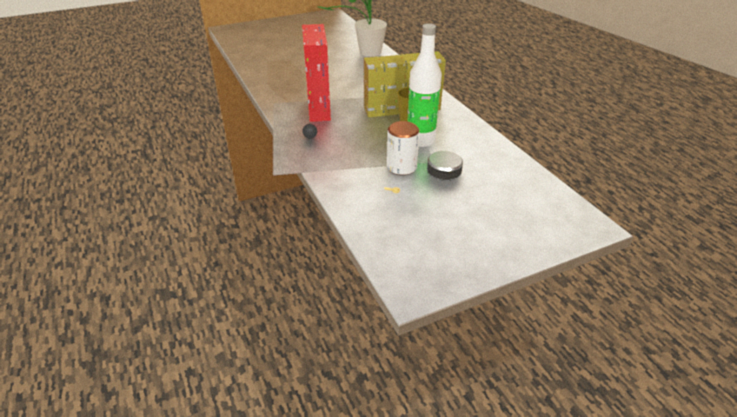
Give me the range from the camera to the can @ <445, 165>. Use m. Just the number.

1.24

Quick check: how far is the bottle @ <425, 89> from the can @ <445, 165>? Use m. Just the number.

0.19

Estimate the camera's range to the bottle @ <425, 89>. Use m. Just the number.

1.26

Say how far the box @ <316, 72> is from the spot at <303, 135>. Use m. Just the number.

0.17

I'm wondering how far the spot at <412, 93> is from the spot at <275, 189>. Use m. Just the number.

1.47

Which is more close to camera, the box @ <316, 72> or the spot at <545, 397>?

box @ <316, 72>

